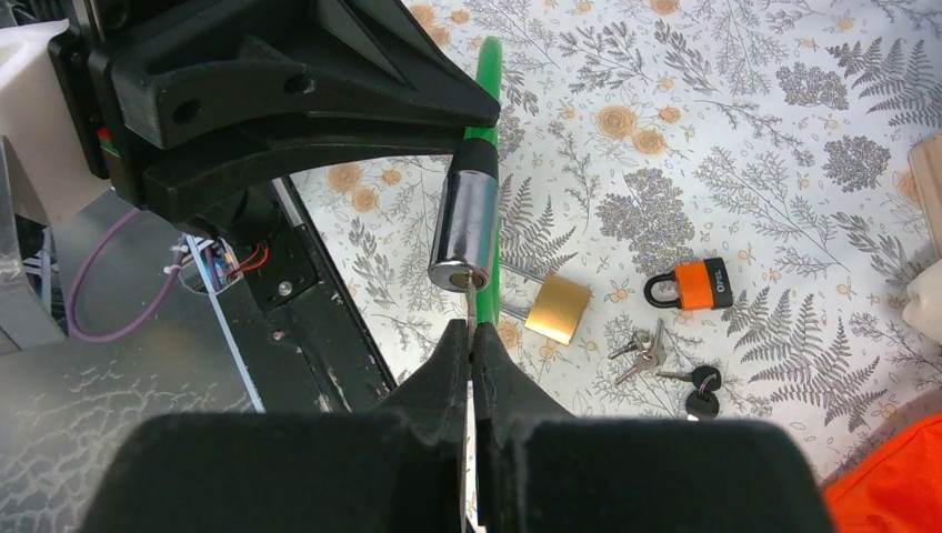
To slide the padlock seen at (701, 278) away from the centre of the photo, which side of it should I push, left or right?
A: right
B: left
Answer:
B
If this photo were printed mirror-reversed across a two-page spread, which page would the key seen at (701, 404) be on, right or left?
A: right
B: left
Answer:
B
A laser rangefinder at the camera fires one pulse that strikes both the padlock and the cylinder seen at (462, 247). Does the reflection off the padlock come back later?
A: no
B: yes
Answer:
B
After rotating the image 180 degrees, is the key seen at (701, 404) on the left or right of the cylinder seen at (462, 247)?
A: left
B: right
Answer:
A
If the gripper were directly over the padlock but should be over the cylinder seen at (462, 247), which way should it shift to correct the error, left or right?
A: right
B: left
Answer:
B
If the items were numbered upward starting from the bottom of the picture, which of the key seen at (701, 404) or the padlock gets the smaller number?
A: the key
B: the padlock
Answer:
A
